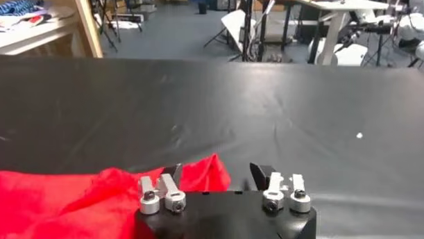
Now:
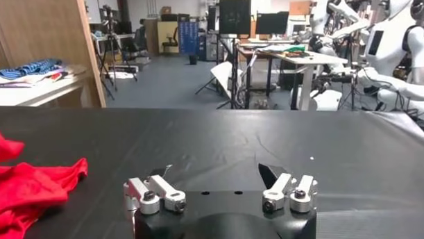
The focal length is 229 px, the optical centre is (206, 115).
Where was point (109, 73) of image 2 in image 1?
[112, 22]
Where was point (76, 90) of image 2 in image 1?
[64, 38]
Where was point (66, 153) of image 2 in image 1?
[19, 117]
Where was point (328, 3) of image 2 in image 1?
out of view
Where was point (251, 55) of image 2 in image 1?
[268, 0]
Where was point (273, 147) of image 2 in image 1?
[303, 117]
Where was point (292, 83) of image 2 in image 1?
[312, 35]
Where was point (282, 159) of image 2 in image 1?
[317, 135]
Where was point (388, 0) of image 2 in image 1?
out of view
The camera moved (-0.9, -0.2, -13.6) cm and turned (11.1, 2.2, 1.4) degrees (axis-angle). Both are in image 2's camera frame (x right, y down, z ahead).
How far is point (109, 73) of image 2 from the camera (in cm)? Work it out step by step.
Same point in image 1: (112, 22)
Lens distortion: small
With the camera's turn undone = (112, 22) rotated by (-11.1, -2.2, -1.4) degrees = (106, 72)
Parallax in x = 106 - 109 = -3 px, too small to triangulate
Depth by eye ≈ 459.7 cm
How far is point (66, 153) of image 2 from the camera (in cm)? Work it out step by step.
Same point in image 1: (19, 117)
Lens distortion: small
With the camera's turn undone = (19, 117) rotated by (-11.1, -2.2, -1.4) degrees = (0, 168)
Parallax in x = 0 - 66 = -66 px
Pixels from centre = 0 - 206 = -206 px
Depth = (focal length · move right - pixels from centre · move ahead) / parallax = (229 · (-0.9) - (-206) · (-13.6)) / (-66) = (-206.1 - 2801.6) / (-66) = -3007.7 / (-66) = 45.6 cm
